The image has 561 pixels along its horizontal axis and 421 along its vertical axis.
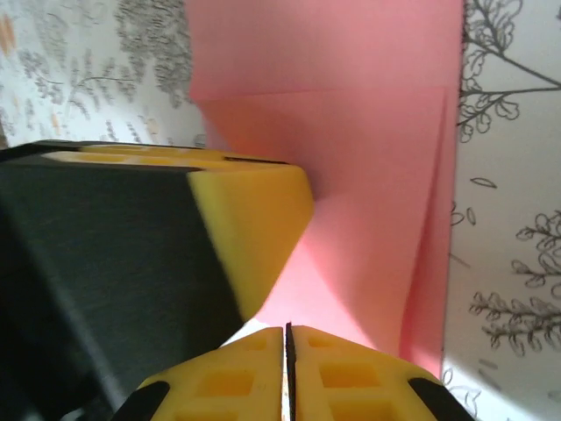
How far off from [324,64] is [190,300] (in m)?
0.067

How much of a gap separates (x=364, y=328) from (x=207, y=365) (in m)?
0.056

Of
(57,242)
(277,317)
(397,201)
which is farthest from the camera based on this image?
(277,317)

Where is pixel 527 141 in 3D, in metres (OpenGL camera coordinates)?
(0.046, 0.013, -0.064)

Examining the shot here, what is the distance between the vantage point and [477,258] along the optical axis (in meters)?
0.077

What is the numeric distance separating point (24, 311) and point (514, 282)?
0.101 m

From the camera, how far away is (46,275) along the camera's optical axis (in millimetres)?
62

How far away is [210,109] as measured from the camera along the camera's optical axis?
0.426 ft

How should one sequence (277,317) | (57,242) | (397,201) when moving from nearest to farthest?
(57,242) → (397,201) → (277,317)

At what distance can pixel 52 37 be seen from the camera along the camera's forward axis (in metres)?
0.231

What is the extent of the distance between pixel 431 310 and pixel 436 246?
0.71 inches

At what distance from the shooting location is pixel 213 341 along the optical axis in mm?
74

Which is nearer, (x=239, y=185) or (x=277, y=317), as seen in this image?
(x=239, y=185)

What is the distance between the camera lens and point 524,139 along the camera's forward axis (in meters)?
0.064

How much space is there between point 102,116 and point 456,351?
8.57 inches

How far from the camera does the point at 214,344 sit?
0.245 ft

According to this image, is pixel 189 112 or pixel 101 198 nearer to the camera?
pixel 101 198

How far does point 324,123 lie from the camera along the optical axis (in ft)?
0.312

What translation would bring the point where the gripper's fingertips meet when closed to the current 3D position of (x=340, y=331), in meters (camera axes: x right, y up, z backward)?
(0.018, -0.005, -0.021)

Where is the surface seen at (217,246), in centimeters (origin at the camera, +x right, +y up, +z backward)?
(-1.3, -0.7, -7.0)

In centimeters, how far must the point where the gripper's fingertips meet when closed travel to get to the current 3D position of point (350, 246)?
3.2

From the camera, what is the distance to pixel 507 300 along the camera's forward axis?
0.075 metres

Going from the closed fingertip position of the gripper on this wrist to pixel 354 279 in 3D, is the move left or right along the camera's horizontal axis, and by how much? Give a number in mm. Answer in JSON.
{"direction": "right", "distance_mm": 20}

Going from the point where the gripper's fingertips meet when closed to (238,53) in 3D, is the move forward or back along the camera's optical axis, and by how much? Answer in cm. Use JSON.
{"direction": "forward", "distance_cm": 1.8}

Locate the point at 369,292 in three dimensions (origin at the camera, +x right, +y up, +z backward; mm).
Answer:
(25, -24, -101)

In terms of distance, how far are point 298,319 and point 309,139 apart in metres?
0.068

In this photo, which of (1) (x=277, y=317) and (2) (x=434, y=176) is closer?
(2) (x=434, y=176)
